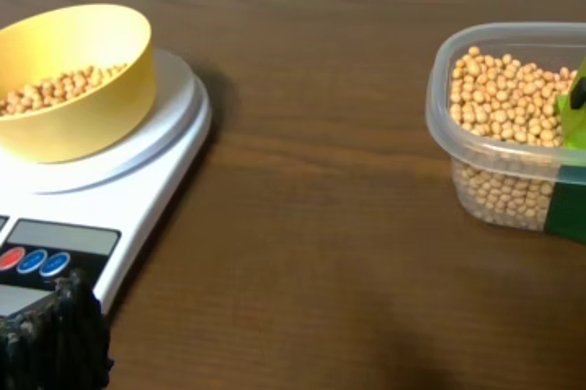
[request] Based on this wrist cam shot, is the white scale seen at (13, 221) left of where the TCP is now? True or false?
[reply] True.
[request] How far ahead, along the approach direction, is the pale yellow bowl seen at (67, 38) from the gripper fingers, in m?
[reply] 0.27 m.
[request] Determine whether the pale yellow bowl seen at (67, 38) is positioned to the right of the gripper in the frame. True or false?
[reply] False.
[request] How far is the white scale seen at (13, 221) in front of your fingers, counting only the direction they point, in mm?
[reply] 172 mm.
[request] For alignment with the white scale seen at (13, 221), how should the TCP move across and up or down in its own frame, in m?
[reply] Left: 0.19 m / down: 0.09 m.
